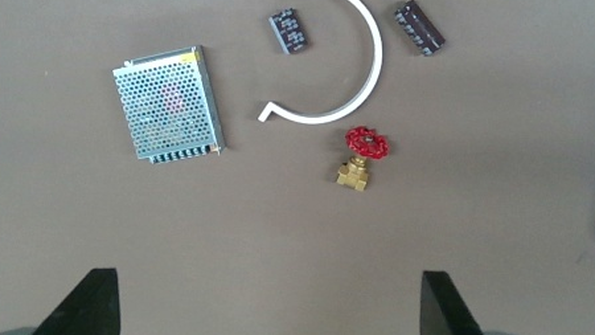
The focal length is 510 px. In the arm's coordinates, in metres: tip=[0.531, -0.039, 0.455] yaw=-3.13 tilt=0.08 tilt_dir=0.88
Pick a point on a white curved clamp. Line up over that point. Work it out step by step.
White curved clamp: pixel (325, 118)
Spot straight below the gripper: (312, 100)
Gap right in the picture ~ 0.016 m
Gap up in the picture ~ -0.018 m
Picture right, in the arm's axes = (cos(yaw), sin(yaw)) = (cos(-3.13), sin(-3.13)) = (-1.000, -0.012)
Picture up, in the arm's axes = (-sin(yaw), cos(yaw)) = (0.012, -1.000)
Move = gap right * picture right + gap up * picture up = 0.016 * (-1.000, -0.012) + (-0.018) * (0.012, -1.000) = (-0.016, 0.018) m
Goal = tip + move = (0.531, -0.039) + (-0.016, 0.018) = (0.515, -0.021) m
Length of the move = sqrt((-0.016)**2 + 0.018**2) = 0.024 m
Lined up before moving (within 0.02 m)? 0.024 >= 0.02, so no
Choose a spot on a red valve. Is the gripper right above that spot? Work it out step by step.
Red valve: pixel (364, 139)
Spot straight below the gripper: (312, 100)
Gap right in the picture ~ 0.061 m
Gap up in the picture ~ -0.043 m
Picture right, in the arm's axes = (cos(yaw), sin(yaw)) = (cos(-3.13), sin(-3.13)) = (-1.000, -0.012)
Picture up, in the arm's axes = (-sin(yaw), cos(yaw)) = (0.012, -1.000)
Move = gap right * picture right + gap up * picture up = 0.061 * (-1.000, -0.012) + (-0.043) * (0.012, -1.000) = (-0.062, 0.042) m
Goal = tip + move = (0.531, -0.039) + (-0.062, 0.042) = (0.469, 0.003) m
Length of the move = sqrt((-0.062)**2 + 0.042**2) = 0.075 m
Lined up (within 0.02 m)? 0.075 >= 0.02, so no
